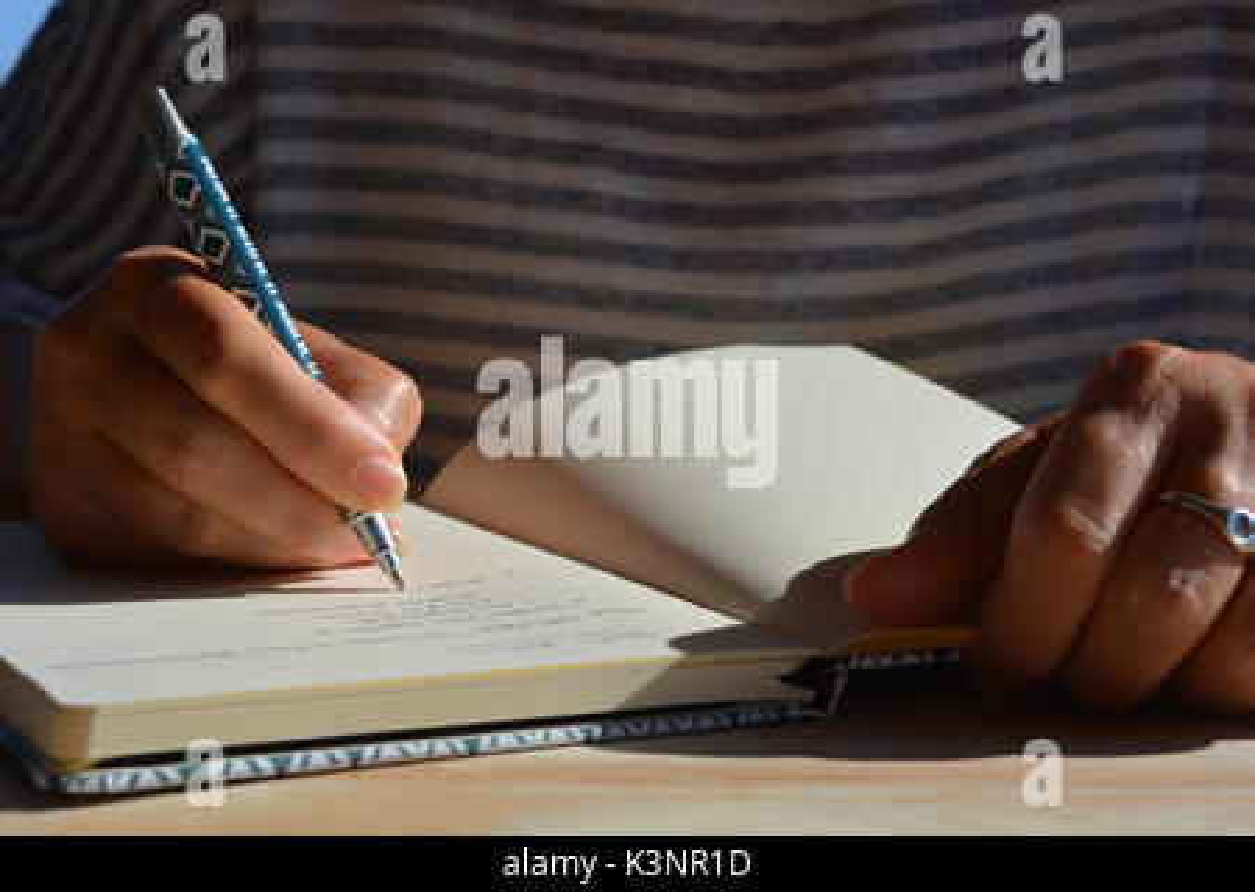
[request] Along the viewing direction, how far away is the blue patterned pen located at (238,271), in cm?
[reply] 51.1
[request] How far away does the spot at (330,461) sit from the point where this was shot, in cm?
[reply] 47.7
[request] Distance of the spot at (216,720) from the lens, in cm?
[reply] 38.8
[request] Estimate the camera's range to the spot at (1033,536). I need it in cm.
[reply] 43.0
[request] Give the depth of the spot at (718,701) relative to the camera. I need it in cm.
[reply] 42.8
